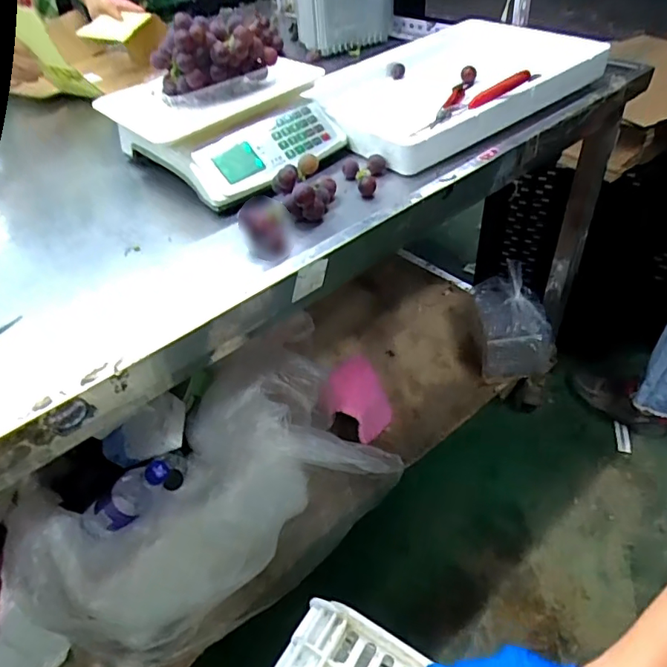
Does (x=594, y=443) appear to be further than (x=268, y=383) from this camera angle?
Yes

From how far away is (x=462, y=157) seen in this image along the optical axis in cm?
71.7

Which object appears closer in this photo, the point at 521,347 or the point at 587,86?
the point at 587,86

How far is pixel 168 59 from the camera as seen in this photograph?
2.371ft

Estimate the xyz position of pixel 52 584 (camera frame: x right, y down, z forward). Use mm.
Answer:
(-381, 341, 697)

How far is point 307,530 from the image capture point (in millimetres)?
961

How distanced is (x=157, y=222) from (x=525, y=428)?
3.499 ft

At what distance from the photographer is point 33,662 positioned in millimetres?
771

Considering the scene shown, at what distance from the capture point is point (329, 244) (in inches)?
22.78

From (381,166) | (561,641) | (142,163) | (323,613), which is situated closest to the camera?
(323,613)

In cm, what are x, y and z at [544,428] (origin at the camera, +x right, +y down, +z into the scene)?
(54.7, 24.7, 135.2)

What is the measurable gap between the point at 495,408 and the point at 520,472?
17.2cm

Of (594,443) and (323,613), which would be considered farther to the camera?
(594,443)

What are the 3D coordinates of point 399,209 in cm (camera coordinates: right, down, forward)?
(7.6, -14.2, 59.7)

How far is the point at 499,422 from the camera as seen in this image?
4.429ft

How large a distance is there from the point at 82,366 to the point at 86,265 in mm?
164

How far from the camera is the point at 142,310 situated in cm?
57.9

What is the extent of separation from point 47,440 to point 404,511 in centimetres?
97.3

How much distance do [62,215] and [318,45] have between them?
773 mm

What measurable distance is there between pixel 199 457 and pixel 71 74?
78.7 centimetres

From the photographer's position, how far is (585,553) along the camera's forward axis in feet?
3.665

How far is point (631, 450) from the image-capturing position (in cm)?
125.5

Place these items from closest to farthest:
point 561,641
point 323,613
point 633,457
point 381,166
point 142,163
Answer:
point 323,613, point 381,166, point 142,163, point 561,641, point 633,457
